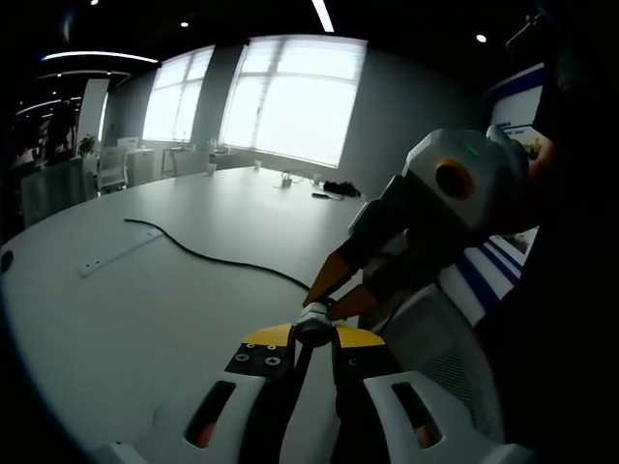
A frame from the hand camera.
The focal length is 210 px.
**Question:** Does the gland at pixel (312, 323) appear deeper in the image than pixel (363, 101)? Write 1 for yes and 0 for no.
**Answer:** 0

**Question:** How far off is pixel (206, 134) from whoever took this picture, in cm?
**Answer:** 275.2 cm.

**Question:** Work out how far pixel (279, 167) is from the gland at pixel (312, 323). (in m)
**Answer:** 2.741 m.

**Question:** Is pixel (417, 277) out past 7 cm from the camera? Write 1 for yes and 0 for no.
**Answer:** 1

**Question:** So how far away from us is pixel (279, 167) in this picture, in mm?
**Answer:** 2638 mm.

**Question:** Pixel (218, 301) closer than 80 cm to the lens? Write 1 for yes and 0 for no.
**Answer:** 1

